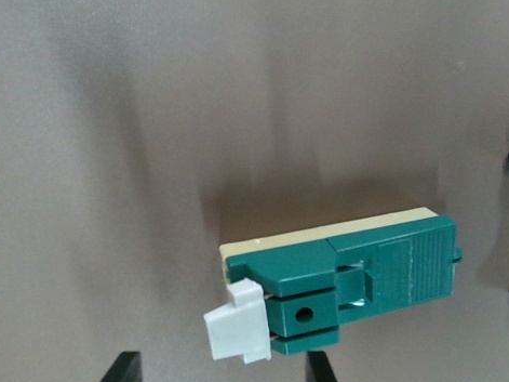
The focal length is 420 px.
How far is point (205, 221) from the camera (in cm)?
21.4
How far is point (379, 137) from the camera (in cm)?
21.7
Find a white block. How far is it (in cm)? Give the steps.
Location: (237, 326)
Edges: (231, 284), (241, 354)
Apparent span = √((241 - 231)² + (354 - 284)²) = 71 px
Physical span ≈ 3.2 cm
Depth = focal length · physical span / apparent span = 420 · 3.2 / 71 = 18.9 cm
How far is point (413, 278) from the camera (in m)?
0.215
